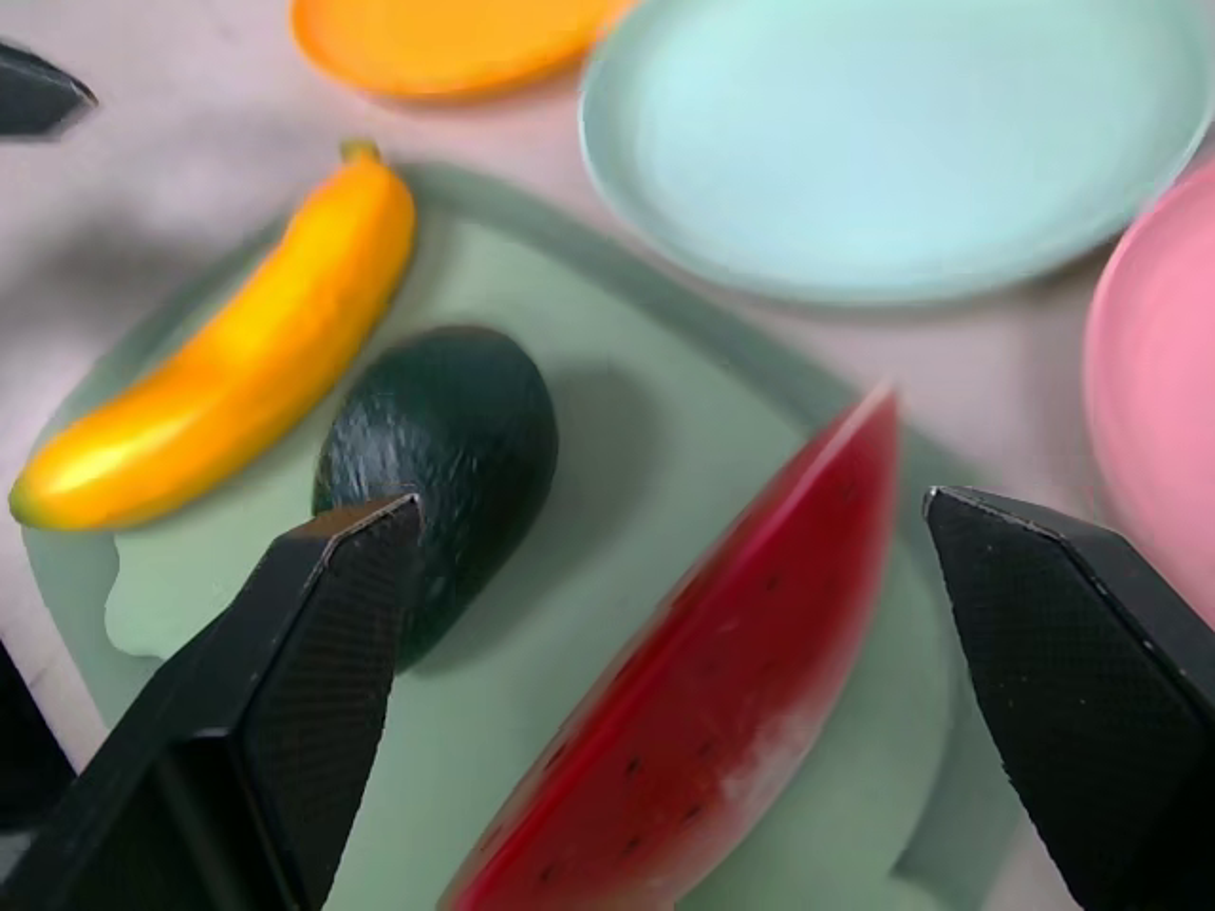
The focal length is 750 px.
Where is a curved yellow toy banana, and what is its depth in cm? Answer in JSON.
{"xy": [276, 350], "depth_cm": 22.6}
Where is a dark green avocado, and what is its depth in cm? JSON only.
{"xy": [448, 418], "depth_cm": 17.3}
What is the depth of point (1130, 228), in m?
0.191
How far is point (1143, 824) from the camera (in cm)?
6.2
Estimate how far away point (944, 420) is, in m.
0.195
